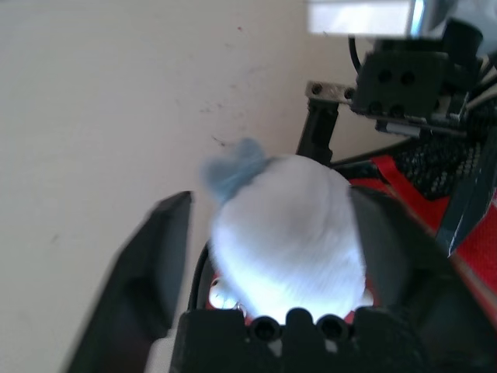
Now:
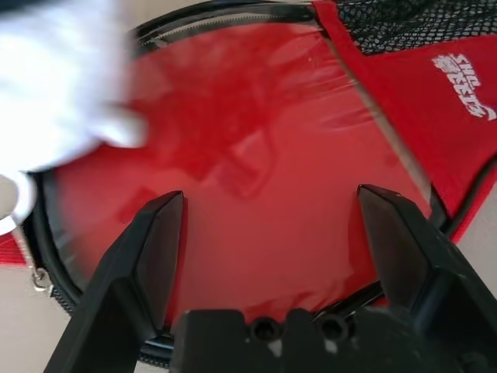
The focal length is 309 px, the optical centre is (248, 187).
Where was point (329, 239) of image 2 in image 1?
out of view
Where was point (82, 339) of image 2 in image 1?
on the gripper
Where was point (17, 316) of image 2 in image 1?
out of view
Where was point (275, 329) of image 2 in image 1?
on the gripper
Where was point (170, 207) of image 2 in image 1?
on the gripper
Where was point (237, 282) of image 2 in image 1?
out of view
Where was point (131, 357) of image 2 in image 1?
on the gripper
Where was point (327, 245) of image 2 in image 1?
out of view
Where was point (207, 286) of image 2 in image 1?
out of view
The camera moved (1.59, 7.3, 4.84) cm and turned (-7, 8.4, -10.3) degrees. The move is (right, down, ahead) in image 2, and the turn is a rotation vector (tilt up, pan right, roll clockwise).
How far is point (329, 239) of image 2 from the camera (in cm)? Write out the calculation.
In image 1: out of view, so can't triangulate
Estimated depth ≈ 12.7 cm
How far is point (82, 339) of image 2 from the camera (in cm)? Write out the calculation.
In image 1: it moves with the camera, so can't triangulate
Estimated depth ≈ 6.2 cm
